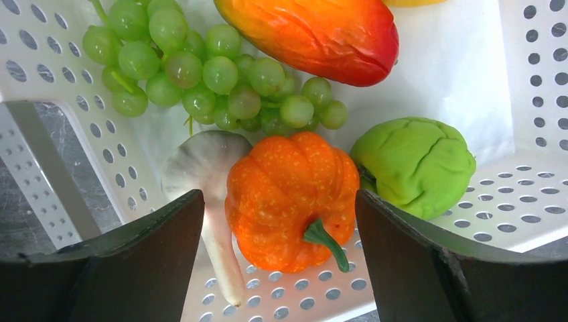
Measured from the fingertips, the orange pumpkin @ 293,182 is 11 mm away.
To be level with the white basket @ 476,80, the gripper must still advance 97 mm.
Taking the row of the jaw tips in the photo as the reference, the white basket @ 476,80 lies above it.
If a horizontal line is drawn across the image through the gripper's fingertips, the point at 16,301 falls below it.
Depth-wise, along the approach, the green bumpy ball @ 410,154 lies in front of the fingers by 20 mm.
